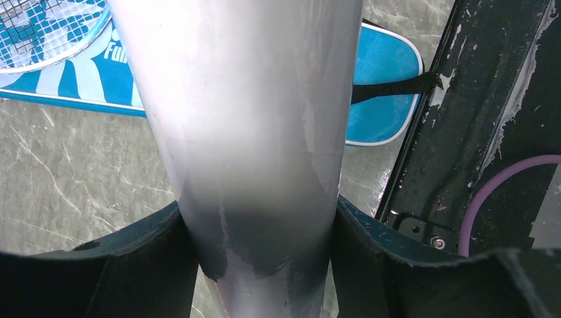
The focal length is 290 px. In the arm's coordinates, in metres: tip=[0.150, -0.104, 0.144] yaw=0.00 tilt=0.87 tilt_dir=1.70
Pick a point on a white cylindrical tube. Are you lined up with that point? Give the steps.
White cylindrical tube: pixel (242, 63)
Going straight down, the gripper lands at: (268, 194)
Offset right in the image ≈ 0.012 m, ignoring height (the point only appears left of the landing spot because of the viewpoint)
Offset up in the image ≈ 0.039 m
Image right, in the arm's axes = (cos(yaw), sin(yaw)) = (cos(0.00), sin(0.00)) = (1.000, 0.000)
Image up, in the arm's axes = (-sin(yaw), cos(yaw)) = (0.000, 1.000)
Move = offset right × image right + offset up × image up = 0.012 × (1.000, 0.000) + 0.039 × (0.000, 1.000) = (0.012, 0.039) m
Goal = tip + move = (0.150, -0.104) + (0.012, 0.039) = (0.162, -0.065) m
Length of the move = √(0.012² + 0.039²) = 0.041 m
Lined up (within 0.02 m)? 0.041 ≥ 0.02, so no
